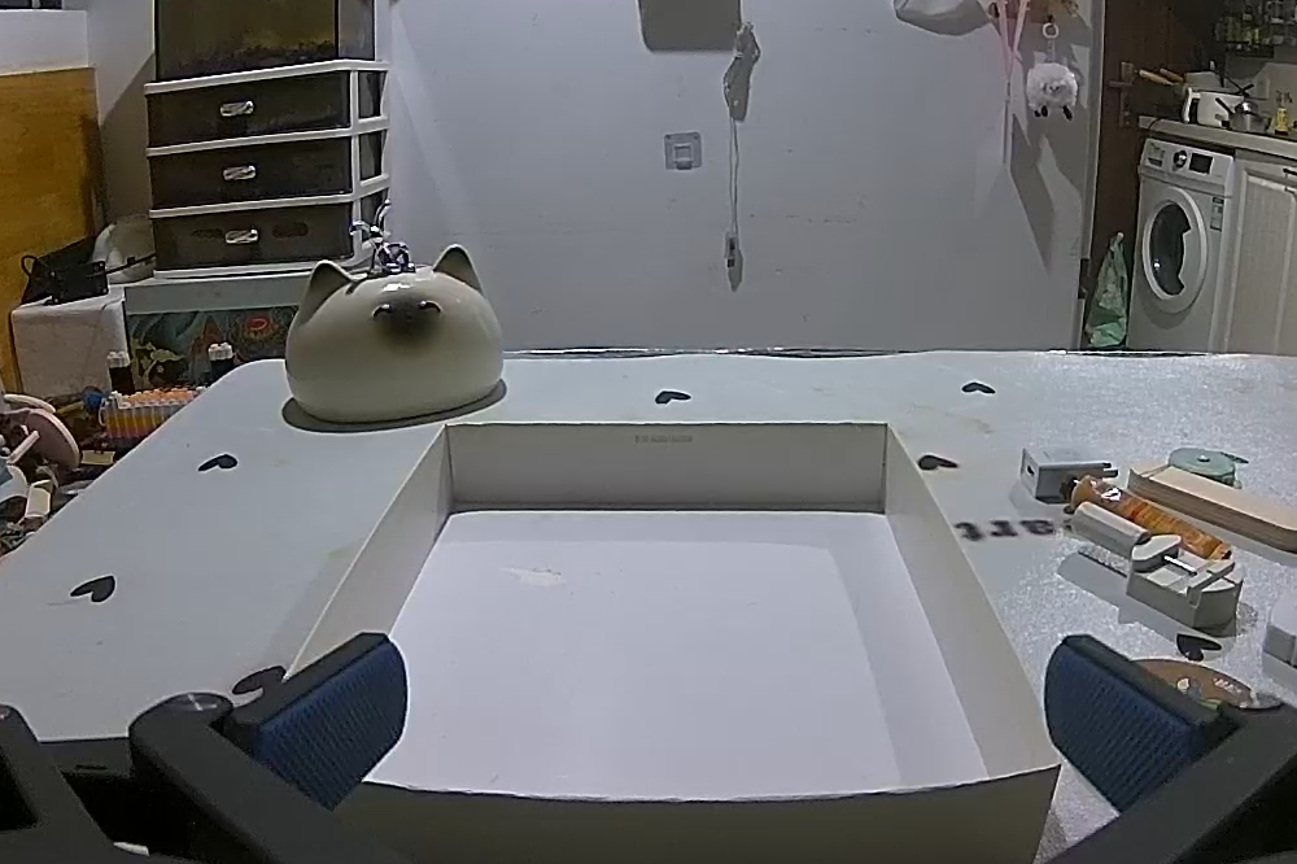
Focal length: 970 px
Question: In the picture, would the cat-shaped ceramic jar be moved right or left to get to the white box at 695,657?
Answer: right

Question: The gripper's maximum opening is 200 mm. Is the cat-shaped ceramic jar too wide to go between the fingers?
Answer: No

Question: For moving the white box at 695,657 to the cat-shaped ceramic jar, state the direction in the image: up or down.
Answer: up

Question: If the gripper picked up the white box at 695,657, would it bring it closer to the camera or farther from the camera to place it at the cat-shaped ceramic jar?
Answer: farther

